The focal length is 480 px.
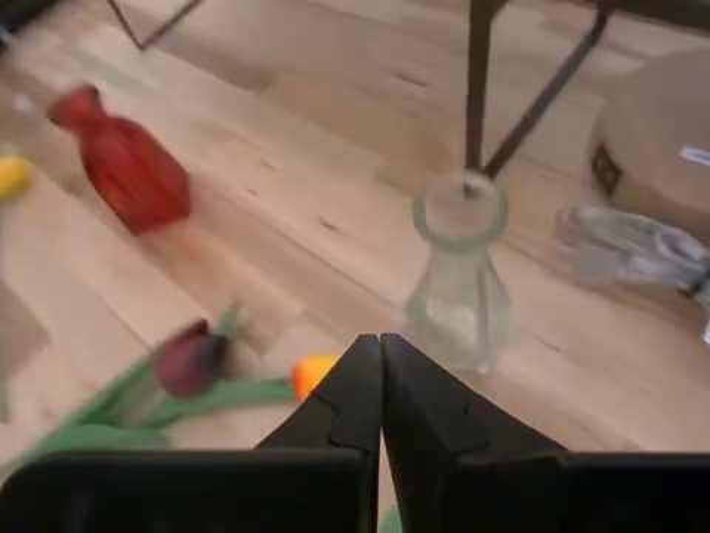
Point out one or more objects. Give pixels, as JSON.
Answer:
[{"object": "glass vase", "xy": [457, 282]}]

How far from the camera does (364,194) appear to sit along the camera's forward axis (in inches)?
14.26

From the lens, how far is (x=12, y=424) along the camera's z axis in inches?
12.57

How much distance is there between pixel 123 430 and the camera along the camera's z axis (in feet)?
0.971

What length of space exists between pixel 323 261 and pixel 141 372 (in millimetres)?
146

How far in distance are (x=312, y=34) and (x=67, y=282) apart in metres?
0.317

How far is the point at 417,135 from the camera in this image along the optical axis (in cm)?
38.1

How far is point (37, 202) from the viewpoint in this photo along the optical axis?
1.383 ft

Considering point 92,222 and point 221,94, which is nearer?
point 92,222

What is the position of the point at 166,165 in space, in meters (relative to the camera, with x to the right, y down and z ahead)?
(-0.145, -0.078, 0.361)

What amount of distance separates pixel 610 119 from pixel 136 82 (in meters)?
0.431

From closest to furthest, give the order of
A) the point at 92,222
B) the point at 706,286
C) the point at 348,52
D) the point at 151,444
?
the point at 706,286, the point at 151,444, the point at 92,222, the point at 348,52

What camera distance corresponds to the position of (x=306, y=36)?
1.526 feet

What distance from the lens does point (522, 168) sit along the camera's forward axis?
1.146ft

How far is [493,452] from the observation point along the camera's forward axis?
57 mm

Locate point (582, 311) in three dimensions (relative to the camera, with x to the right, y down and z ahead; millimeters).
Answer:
(135, 27, 293)

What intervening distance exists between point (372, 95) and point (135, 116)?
23.1 centimetres

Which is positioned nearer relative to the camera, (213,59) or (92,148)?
(92,148)
